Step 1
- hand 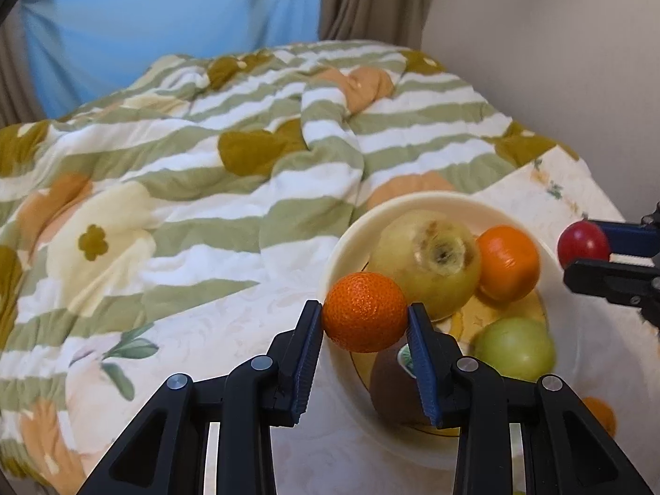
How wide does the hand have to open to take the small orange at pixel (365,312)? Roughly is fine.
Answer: About 3 cm
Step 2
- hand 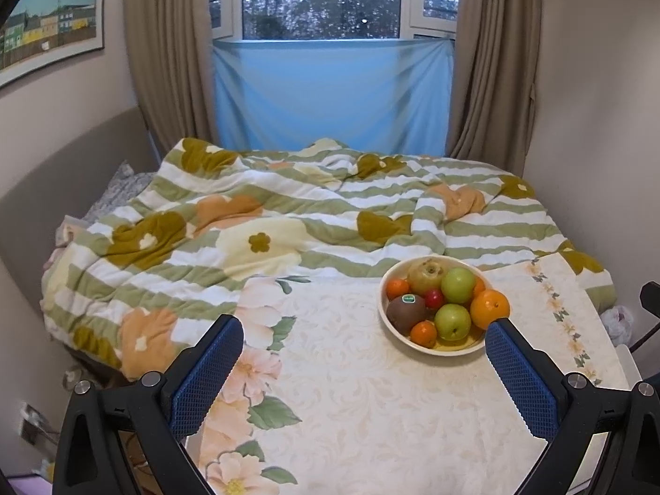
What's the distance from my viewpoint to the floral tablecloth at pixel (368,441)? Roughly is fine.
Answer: About 28 cm
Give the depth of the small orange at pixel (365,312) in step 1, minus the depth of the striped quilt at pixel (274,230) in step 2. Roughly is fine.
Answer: -73 cm
